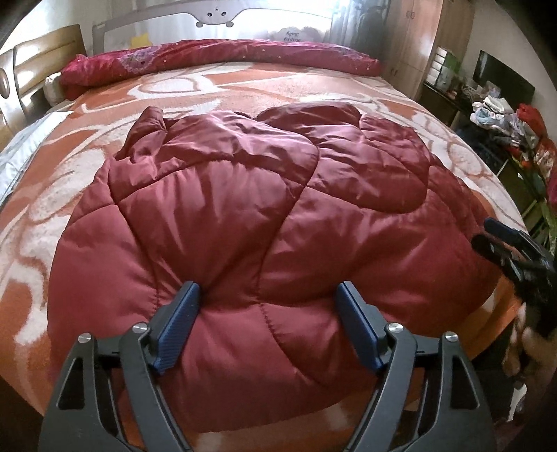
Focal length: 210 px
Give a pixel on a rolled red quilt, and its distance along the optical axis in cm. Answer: x=216, y=58, 74.6 cm
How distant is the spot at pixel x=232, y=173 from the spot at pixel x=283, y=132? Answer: About 8.5 cm.
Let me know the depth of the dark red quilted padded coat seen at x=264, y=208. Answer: It's roughly 12.5 cm from the lens.
